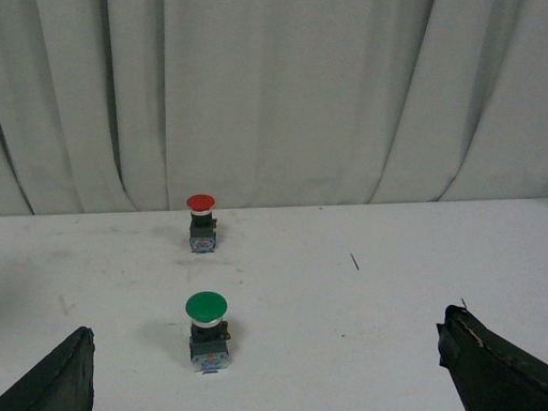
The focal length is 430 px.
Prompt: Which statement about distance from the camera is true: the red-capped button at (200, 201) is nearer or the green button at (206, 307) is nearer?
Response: The green button is nearer.

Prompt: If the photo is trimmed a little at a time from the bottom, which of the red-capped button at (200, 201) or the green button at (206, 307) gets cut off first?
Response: The green button.

